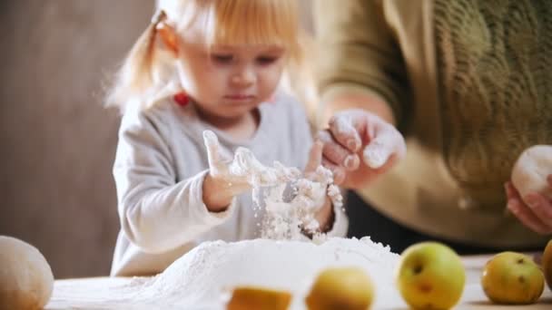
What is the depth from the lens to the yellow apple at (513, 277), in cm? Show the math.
Edge pixels: (481, 279), (545, 279)
Real size across the line of sight: about 6.6 cm
Apparent size = 545 - 481 = 64 px
Focal length: about 1210 px
Distance = focal length * real size / apparent size = 1210 * 6.6 / 64 = 124.8 cm
